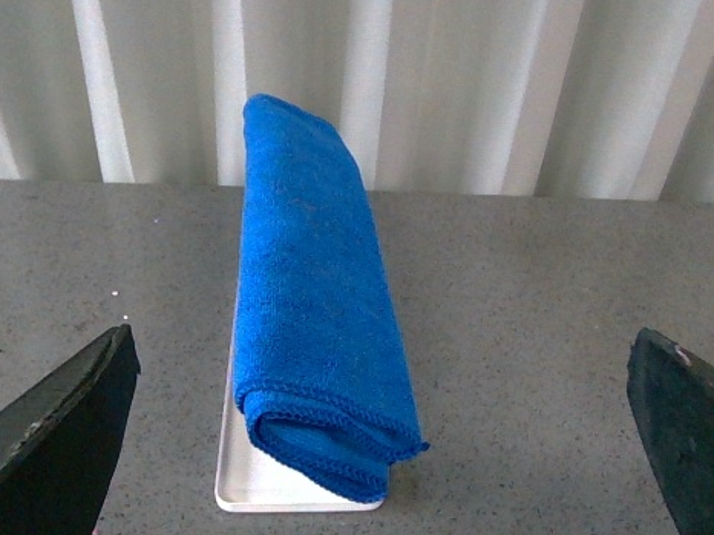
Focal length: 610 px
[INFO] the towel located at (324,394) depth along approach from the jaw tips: 4.6 in
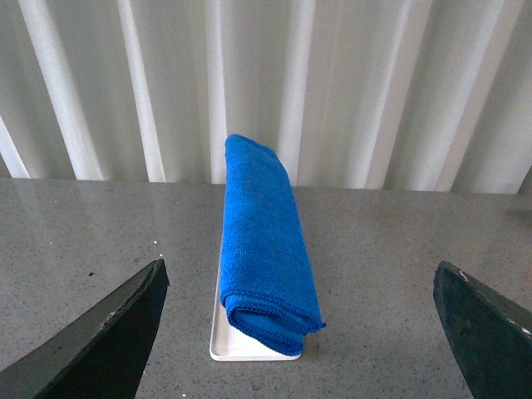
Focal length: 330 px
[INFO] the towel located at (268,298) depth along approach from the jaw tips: 4.6 in
